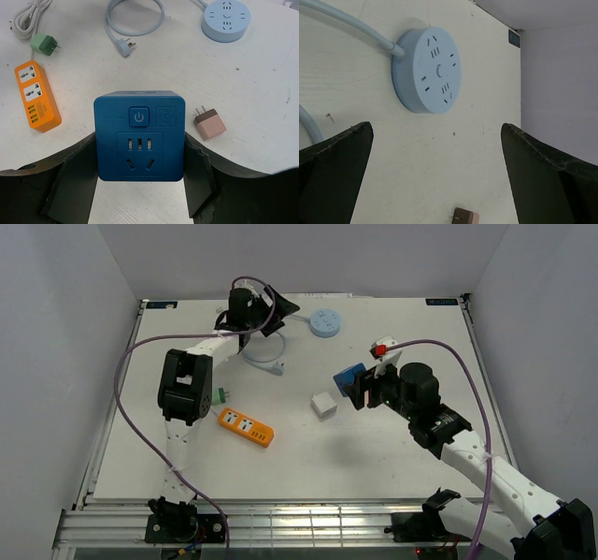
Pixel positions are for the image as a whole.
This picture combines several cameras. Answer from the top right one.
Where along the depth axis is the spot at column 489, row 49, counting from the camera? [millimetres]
480mm
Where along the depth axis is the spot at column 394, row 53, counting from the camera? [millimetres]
231mm
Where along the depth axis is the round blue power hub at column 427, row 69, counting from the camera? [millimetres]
253mm
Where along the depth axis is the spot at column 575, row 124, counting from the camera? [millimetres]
674mm
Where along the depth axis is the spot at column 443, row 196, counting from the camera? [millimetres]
349mm
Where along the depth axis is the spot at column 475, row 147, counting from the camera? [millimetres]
438mm
